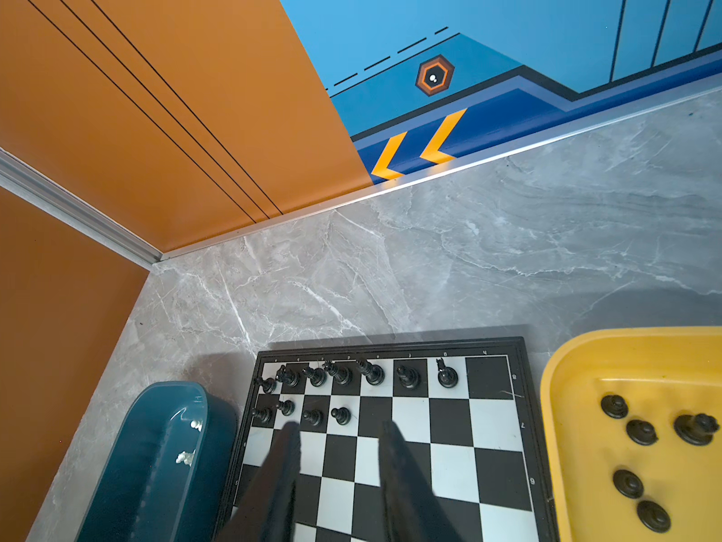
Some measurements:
- Sorting the image centre and the yellow tray at 677,371 by x descending, which comes first, the object or the centre?
- the object
- If the board at 472,430 gets towed away from the middle of the image, which side goes last, right or left?
- left
